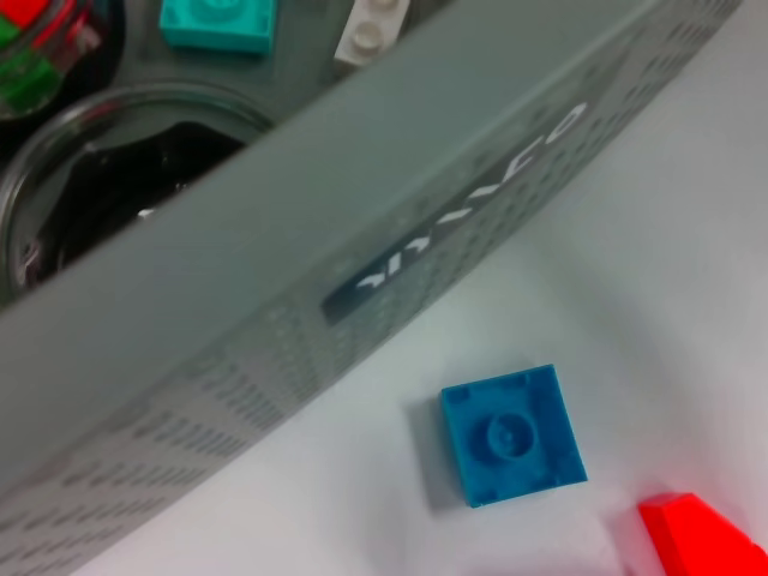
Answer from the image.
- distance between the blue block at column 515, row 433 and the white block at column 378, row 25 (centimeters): 12.3
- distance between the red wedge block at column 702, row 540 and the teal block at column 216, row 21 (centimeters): 19.3
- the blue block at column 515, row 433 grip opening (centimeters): 3.2
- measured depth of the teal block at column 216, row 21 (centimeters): 21.5
